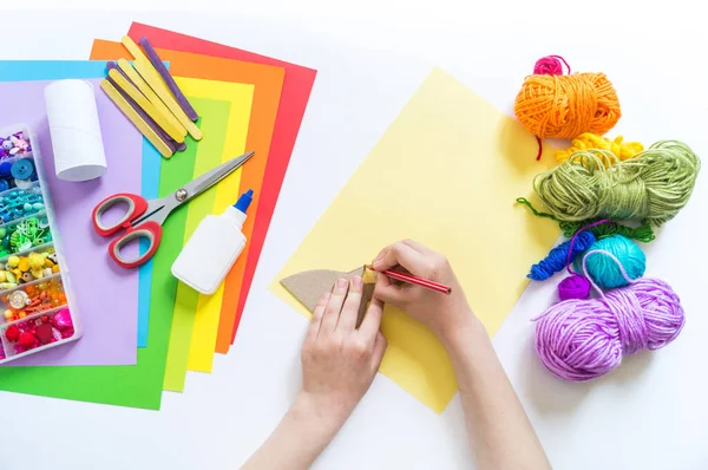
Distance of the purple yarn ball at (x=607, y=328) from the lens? About 835 mm
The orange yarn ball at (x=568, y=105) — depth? About 870 mm
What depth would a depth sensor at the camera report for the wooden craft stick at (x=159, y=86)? About 919 mm
